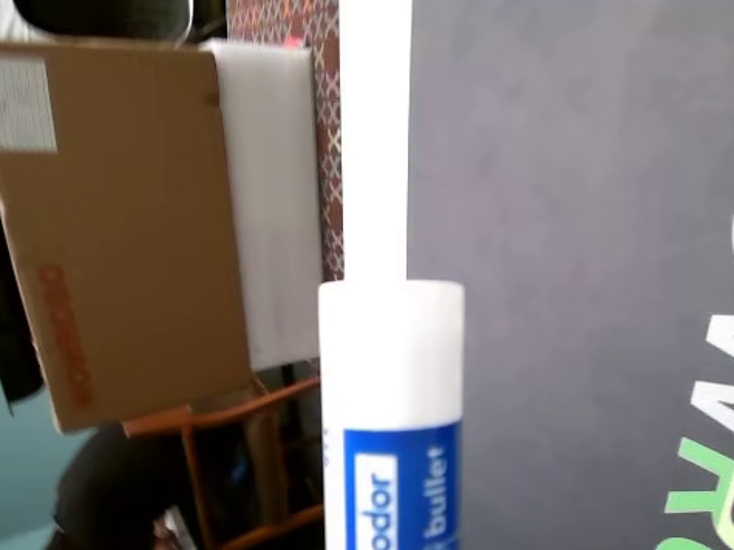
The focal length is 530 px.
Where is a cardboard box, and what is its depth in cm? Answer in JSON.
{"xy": [112, 203], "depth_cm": 52.4}
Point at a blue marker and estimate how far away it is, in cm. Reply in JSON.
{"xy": [390, 481], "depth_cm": 8.1}
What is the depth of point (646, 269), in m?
0.19
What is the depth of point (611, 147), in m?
0.19
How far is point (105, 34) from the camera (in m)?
1.11
